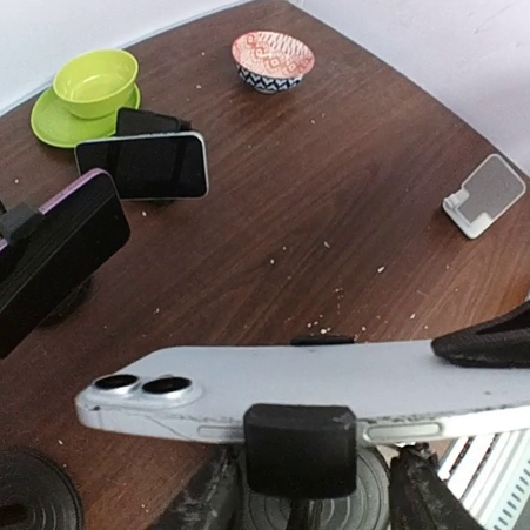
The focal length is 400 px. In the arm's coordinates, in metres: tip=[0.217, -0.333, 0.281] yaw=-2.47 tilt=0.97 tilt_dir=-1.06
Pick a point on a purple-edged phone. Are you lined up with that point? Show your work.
Purple-edged phone: at (21, 280)
Where the gripper would land if it went straight down: (316, 464)
Gap right in the image ≈ -0.165 m
Gap up in the image ≈ 0.090 m
Image right, in the arm's axes = (cos(yaw), sin(yaw)) = (cos(-2.47), sin(-2.47)) = (-0.783, -0.622)
Image up, in the arm's axes = (-sin(yaw), cos(yaw)) = (0.622, -0.783)
Move = gap right * image right + gap up * image up = -0.165 * (-0.783, -0.622) + 0.090 * (0.622, -0.783) = (0.185, 0.032) m
Goal = tip + move = (0.217, -0.333) + (0.185, 0.032) = (0.402, -0.301) m
Length of the move = sqrt(0.185^2 + 0.032^2) = 0.188 m
Lined up (within 0.02 m)? 0.188 >= 0.02, so no
